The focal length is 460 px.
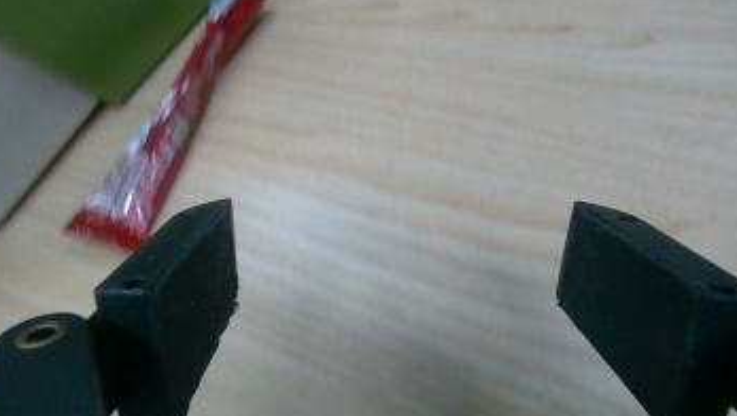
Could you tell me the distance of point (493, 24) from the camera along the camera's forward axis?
0.219 meters

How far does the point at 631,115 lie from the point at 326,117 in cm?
11.9

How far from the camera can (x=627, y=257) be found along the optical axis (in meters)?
0.080

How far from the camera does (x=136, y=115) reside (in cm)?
20.3

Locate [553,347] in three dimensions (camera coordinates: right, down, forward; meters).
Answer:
(0.052, 0.040, 0.132)

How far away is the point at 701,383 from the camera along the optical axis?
2.70 inches

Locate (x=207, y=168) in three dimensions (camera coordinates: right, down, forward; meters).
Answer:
(-0.064, -0.016, 0.181)

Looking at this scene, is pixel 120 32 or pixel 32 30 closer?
pixel 32 30

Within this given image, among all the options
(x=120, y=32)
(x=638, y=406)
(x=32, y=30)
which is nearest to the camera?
(x=638, y=406)

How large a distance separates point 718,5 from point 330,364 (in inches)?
9.15

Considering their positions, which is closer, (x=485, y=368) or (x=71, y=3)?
(x=485, y=368)

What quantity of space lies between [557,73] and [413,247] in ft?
0.342

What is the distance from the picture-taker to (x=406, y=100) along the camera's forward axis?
19.5 cm

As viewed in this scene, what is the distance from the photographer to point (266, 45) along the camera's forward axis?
225mm

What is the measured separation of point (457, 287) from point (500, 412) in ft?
0.122

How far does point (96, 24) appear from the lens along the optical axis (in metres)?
0.185

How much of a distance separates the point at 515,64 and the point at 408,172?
0.075 m

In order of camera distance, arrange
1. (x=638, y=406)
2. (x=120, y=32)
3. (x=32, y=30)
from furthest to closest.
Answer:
(x=120, y=32), (x=32, y=30), (x=638, y=406)

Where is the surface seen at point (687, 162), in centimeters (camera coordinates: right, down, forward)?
(11.2, -1.6, 16.5)

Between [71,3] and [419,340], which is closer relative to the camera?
[419,340]

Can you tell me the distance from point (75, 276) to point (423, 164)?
13.1 centimetres

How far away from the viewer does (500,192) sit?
0.538 feet

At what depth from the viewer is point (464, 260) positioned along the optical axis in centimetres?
15.0
